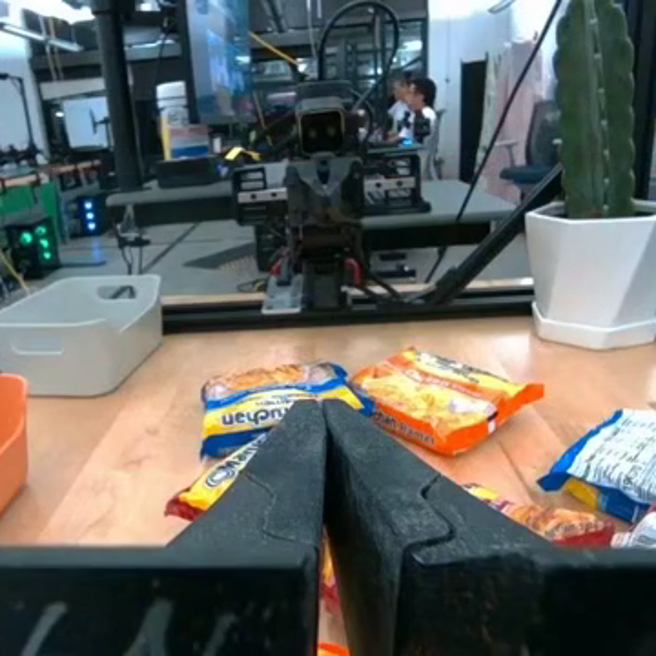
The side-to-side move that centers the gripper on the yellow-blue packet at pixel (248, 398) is 3.0 cm to the left.
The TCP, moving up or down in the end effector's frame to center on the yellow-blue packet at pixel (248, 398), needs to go 16.6 cm down.
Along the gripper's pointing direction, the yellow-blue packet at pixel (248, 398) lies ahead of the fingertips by 35.4 cm.
